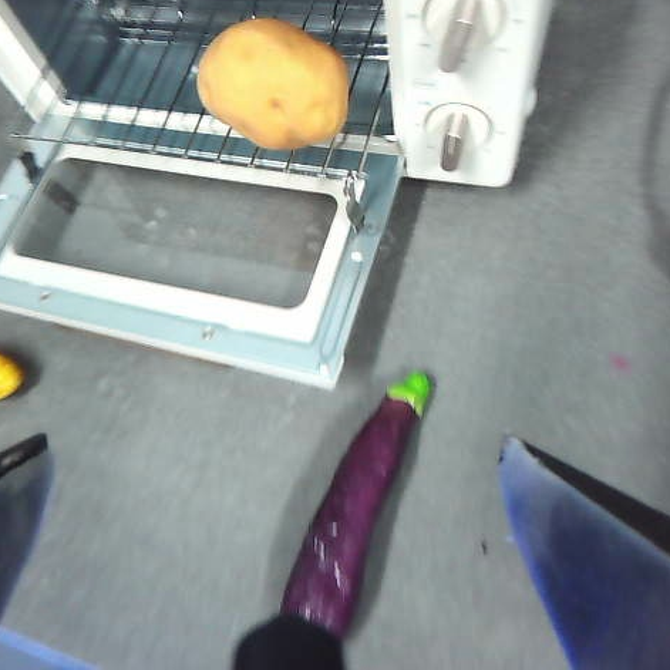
Q1. Looking at the potato, how wide is it? Answer in metres.
A1. Maybe 0.085 m.

